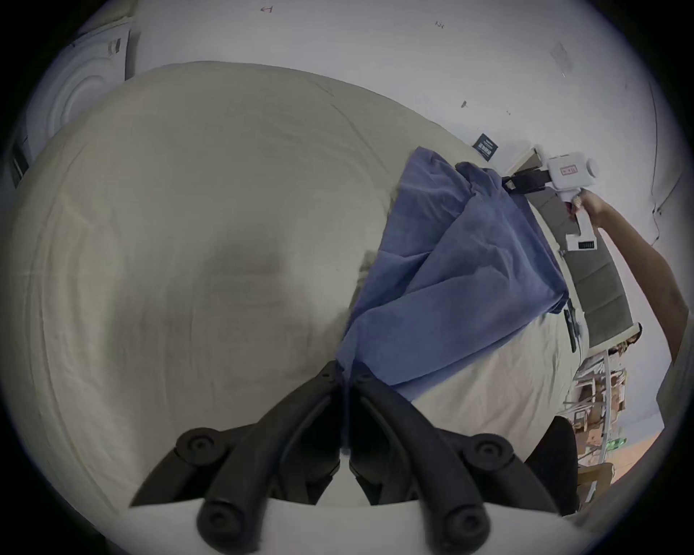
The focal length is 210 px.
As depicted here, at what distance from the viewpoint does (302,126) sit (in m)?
0.212

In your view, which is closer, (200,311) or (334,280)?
(200,311)

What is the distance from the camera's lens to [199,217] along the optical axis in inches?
4.44

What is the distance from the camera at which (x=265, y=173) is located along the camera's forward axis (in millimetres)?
151

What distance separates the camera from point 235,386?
0.084 m

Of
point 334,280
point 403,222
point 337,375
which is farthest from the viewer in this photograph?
point 403,222

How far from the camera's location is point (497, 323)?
17.2 centimetres

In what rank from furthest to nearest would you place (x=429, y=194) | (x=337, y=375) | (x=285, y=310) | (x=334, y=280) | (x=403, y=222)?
1. (x=429, y=194)
2. (x=403, y=222)
3. (x=334, y=280)
4. (x=285, y=310)
5. (x=337, y=375)

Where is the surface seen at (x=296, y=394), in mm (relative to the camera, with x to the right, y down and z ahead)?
(-22, 49, 76)

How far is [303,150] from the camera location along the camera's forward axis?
185mm

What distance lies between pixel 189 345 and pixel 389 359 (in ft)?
0.395

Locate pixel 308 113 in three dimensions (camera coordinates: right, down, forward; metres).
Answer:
(-0.059, -0.248, 0.240)

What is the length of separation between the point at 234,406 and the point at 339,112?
415 millimetres

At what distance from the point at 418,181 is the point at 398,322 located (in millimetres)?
191

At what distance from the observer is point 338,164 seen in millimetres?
195

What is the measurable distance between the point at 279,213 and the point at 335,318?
0.277ft

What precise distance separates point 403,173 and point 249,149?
0.186m

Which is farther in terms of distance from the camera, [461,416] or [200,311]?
[461,416]

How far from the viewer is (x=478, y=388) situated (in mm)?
147

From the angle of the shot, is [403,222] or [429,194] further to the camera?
[429,194]

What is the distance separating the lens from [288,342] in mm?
105

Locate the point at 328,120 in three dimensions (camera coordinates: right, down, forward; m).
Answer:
(-0.028, -0.235, 0.247)

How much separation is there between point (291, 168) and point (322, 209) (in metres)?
0.056
